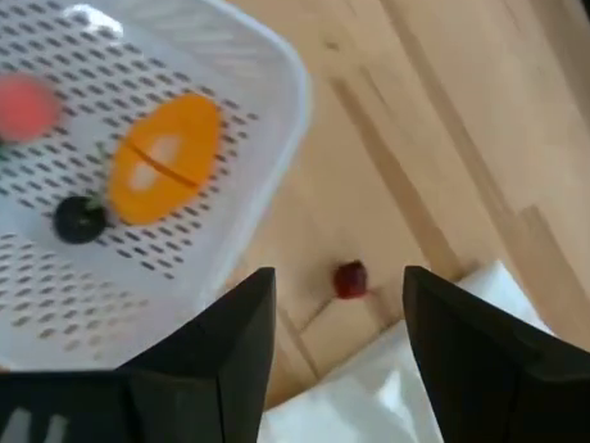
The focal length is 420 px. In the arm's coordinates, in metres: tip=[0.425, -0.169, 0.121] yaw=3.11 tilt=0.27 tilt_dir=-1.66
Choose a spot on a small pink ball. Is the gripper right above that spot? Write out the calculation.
Small pink ball: pixel (19, 104)
Spot straight below the gripper: (321, 224)
Error right in the picture ≈ -0.146 m
Error up in the picture ≈ 0.060 m
Picture right, in the arm's axes = (cos(yaw), sin(yaw)) = (cos(3.11), sin(3.11)) = (-1.000, 0.032)
Picture up, in the arm's axes = (-sin(yaw), cos(yaw)) = (-0.032, -1.000)
Move = error right × picture right + error up × picture up = -0.146 × (-1.000, 0.032) + 0.060 × (-0.032, -1.000) = (0.144, -0.065) m
Goal = tip + move = (0.425, -0.169) + (0.144, -0.065) = (0.569, -0.234) m
Length of the move = √(0.144² + (-0.065)²) = 0.158 m
Lined up (within 0.02 m)? 0.158 ≥ 0.02, so no
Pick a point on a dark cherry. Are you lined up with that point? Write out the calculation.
Dark cherry: pixel (80, 217)
Spot straight below the gripper: (321, 224)
Error right in the picture ≈ -0.123 m
Error up in the picture ≈ 0.005 m
Picture right, in the arm's axes = (cos(yaw), sin(yaw)) = (cos(3.11), sin(3.11)) = (-1.000, 0.032)
Picture up, in the arm's axes = (-sin(yaw), cos(yaw)) = (-0.032, -1.000)
Move = error right × picture right + error up × picture up = -0.123 × (-1.000, 0.032) + 0.005 × (-0.032, -1.000) = (0.123, -0.009) m
Goal = tip + move = (0.425, -0.169) + (0.123, -0.009) = (0.548, -0.178) m
Length of the move = √(0.123² + (-0.009)²) = 0.123 m
Lined up (within 0.02 m)? 0.123 ≥ 0.02, so no
